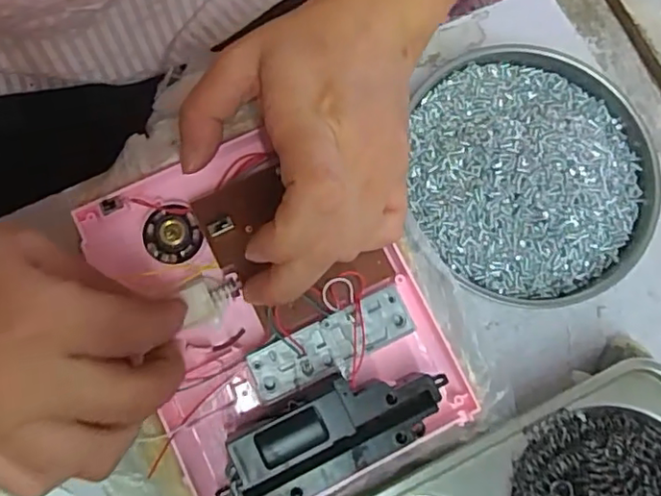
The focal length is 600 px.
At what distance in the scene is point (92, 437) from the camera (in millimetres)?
210

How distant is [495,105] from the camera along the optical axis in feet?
1.082

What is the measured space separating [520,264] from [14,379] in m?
0.237

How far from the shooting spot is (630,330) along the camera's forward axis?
337 mm

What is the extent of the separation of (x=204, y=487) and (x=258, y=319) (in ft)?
0.256

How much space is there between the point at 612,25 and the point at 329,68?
0.212 meters

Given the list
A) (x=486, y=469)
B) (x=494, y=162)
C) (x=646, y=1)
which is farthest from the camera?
(x=646, y=1)

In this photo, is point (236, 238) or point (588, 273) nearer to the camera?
point (236, 238)

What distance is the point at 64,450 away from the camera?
20.6 centimetres

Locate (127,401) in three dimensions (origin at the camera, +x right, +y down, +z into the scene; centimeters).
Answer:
(-7.4, 5.5, 21.2)

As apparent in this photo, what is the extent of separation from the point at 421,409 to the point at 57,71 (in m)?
0.243

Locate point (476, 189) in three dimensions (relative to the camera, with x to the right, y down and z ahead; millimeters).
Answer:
(73, -30, 314)

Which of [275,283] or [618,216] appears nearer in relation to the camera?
[275,283]

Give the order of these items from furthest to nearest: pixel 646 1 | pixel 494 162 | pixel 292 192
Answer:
pixel 646 1
pixel 494 162
pixel 292 192

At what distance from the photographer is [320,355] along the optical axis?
27.6cm

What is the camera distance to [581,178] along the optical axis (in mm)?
316

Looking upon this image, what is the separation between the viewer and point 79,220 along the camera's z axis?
26.6 cm

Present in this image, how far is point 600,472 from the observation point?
0.287m

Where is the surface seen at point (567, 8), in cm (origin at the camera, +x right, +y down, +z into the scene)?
(13.9, -14.2, 36.2)

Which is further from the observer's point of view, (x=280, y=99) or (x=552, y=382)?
(x=552, y=382)

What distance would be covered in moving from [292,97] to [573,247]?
170 millimetres

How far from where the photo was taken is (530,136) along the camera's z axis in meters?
0.317

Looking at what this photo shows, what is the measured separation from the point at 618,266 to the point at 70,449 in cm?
27.3
